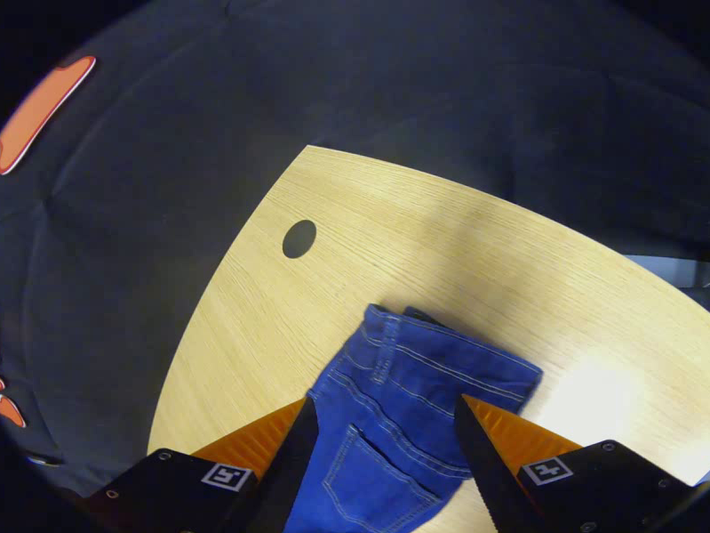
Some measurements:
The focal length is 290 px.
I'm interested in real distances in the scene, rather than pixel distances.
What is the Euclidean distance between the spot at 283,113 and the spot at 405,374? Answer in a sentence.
The distance separating the spot at 283,113 and the spot at 405,374 is roughly 41.5 cm.
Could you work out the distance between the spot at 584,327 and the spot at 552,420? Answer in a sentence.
Between the spot at 584,327 and the spot at 552,420, the distance is 8.1 cm.
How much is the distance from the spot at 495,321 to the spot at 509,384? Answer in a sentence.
Taking depth into account, the spot at 495,321 and the spot at 509,384 are 5.6 cm apart.
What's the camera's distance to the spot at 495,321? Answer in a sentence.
Relative to the camera, the spot at 495,321 sits at a depth of 18.9 cm.
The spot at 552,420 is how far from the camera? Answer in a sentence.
From the lens, the spot at 552,420 is about 13.4 cm away.
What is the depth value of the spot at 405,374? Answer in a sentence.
The photo places the spot at 405,374 at a depth of 19.4 cm.
